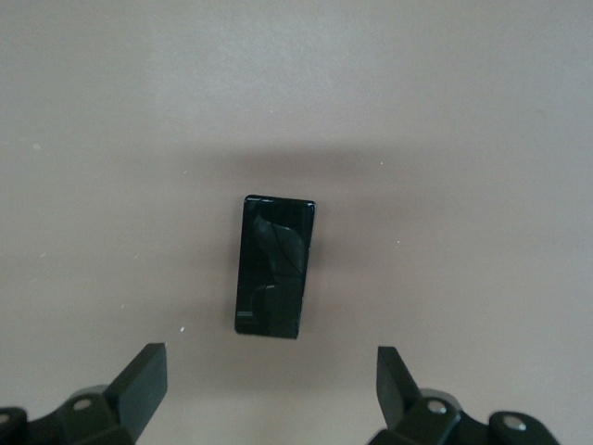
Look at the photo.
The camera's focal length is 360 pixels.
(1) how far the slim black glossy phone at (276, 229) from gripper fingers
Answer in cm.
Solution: It measures 20.5 centimeters.
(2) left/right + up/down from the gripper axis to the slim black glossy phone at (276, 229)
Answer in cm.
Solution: The gripper should go 1.0 centimeters left and 3.1 centimeters up.
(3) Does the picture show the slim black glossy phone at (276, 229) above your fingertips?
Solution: Yes.
